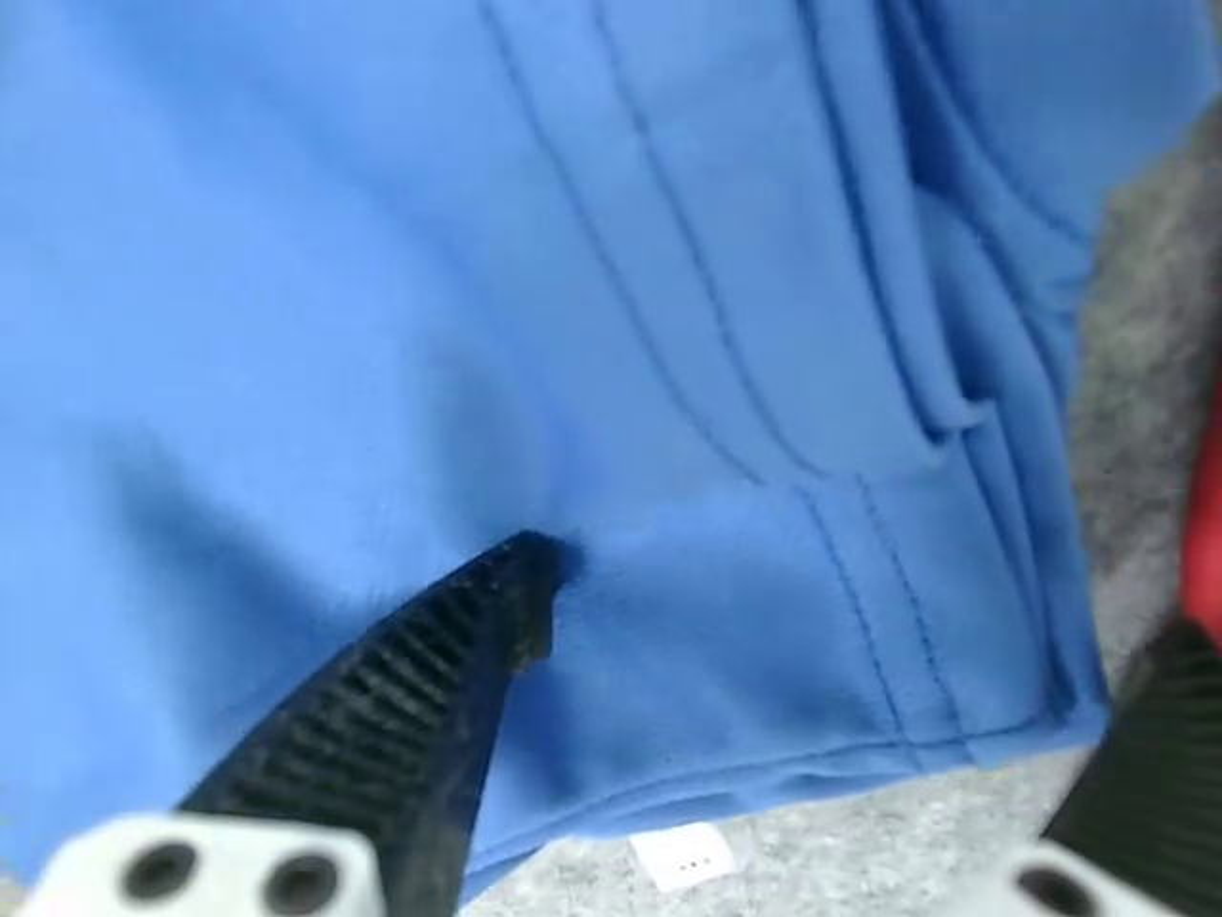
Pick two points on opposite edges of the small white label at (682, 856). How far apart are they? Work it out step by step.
Actual size ~ 1.8 cm
Edge pixels: (641, 865), (727, 848)
Size in pixels = sqrt((727 - 641)**2 + (865 - 848)**2) = 88 px
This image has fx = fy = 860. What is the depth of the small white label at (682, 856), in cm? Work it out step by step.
Distance = focal length * actual size / size in pixels = 860 * 1.8 / 88 = 17.6 cm
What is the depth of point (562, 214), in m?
0.11
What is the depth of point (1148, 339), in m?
0.11
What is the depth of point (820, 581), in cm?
12.7
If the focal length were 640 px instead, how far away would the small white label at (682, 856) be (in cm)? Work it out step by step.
Distance = focal length * actual size / size in pixels = 640 * 1.8 / 88 = 13.1 cm
